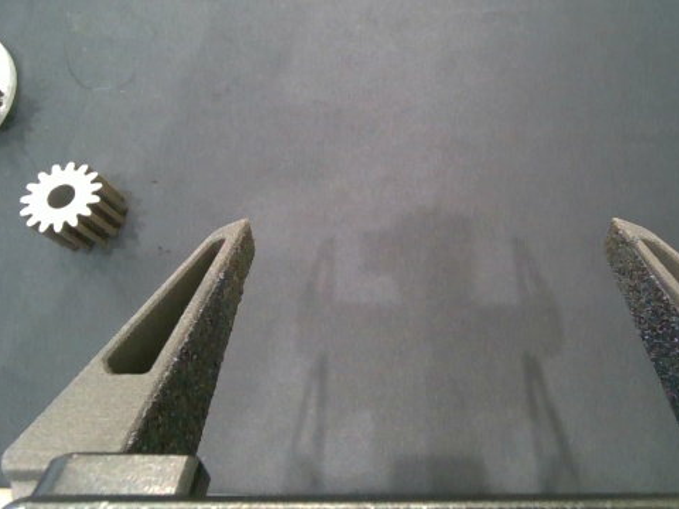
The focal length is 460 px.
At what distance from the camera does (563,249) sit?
0.233 metres

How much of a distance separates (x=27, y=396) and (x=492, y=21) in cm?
34.8

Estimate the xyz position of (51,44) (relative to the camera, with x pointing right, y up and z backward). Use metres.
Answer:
(-0.198, 0.146, -0.339)

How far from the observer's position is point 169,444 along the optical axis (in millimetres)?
80

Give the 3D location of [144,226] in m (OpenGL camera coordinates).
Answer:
(-0.108, 0.016, -0.270)

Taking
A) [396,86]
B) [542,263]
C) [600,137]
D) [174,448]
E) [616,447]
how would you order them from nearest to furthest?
[174,448] < [616,447] < [542,263] < [600,137] < [396,86]

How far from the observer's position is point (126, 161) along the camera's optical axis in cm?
29.1

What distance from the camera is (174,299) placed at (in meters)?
0.098

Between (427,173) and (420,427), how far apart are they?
5.43 inches

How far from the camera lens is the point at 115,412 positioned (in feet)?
0.240

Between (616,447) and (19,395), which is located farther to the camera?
(19,395)

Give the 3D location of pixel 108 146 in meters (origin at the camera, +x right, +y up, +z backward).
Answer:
(-0.141, 0.067, -0.297)

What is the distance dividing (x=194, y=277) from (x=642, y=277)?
0.333 feet

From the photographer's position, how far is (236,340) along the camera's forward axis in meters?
0.237

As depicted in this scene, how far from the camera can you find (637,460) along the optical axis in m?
0.191

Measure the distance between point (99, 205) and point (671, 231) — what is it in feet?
0.996

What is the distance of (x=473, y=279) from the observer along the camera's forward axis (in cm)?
23.3

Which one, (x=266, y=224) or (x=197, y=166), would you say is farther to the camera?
(x=197, y=166)

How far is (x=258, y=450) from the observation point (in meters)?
0.215

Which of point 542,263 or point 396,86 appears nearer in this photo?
point 542,263

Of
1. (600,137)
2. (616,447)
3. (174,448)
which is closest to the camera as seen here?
(174,448)

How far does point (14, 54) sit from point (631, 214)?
0.412 meters

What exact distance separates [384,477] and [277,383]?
66mm
